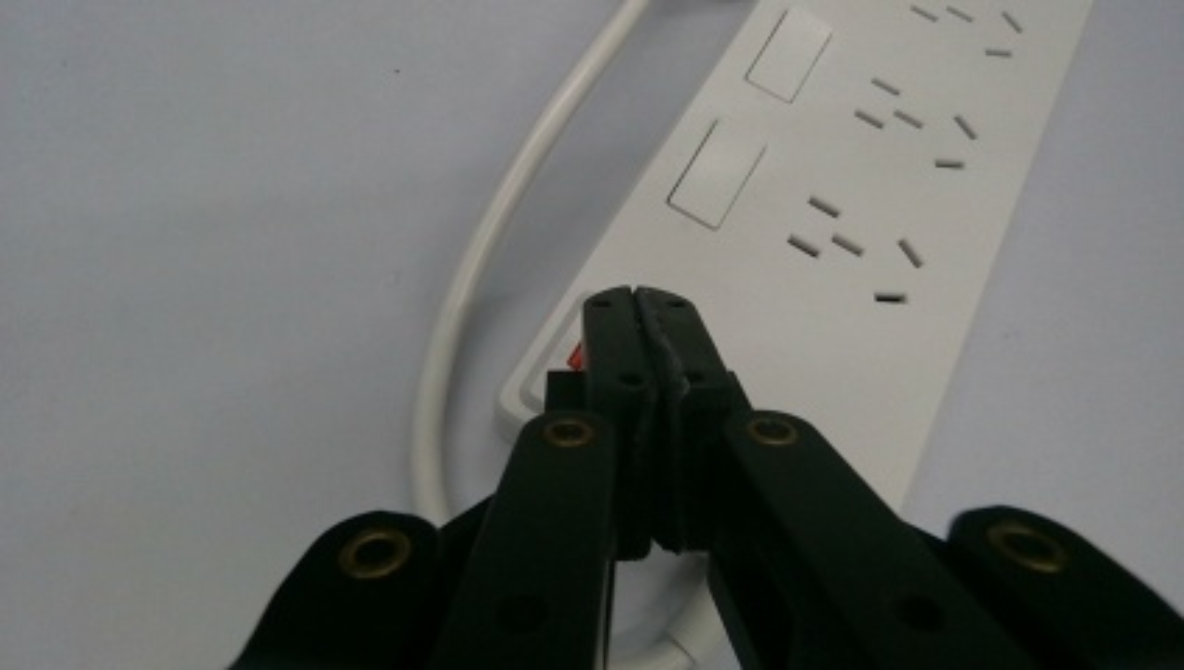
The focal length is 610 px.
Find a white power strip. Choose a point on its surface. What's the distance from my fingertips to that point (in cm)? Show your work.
Where the fingertips would meet: pixel (647, 370), depth ≈ 11.2 cm
White power strip: pixel (816, 216), depth ≈ 14.7 cm
Ahead = object depth - fingertip depth = 14.7 - 11.2 = 3.5 cm
Right of the fingertips ≈ 4.5 cm
Down from the fingertips ≈ -3.5 cm
Straight-line distance = sqrt(ahead^2 + right^2 + down^2) = sqrt(3.5^2 + 4.5^2 + (-3.5)^2) = 6.7 cm
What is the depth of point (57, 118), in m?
0.163
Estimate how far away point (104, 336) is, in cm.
14.5
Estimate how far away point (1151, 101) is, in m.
0.204
